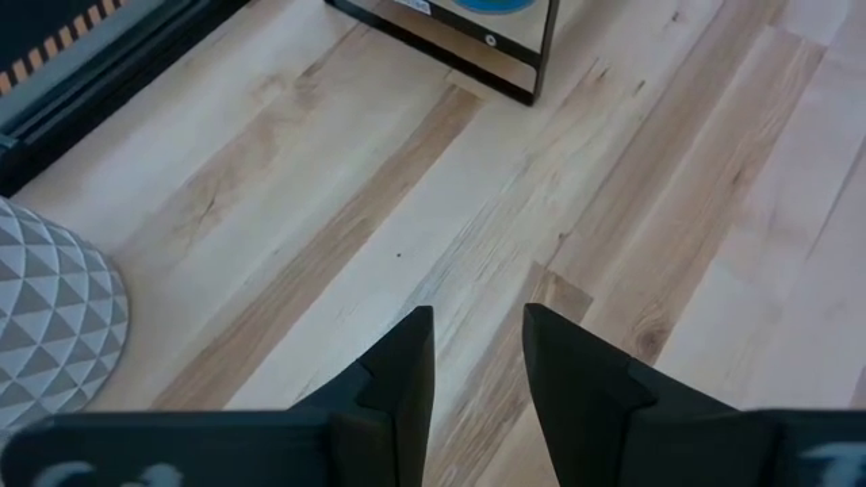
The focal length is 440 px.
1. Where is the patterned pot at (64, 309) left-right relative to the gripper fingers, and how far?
Left: 19.5cm.
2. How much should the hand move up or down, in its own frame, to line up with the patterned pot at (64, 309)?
Down: 4.6cm.
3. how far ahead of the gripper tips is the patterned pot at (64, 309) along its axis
About 9.4cm.
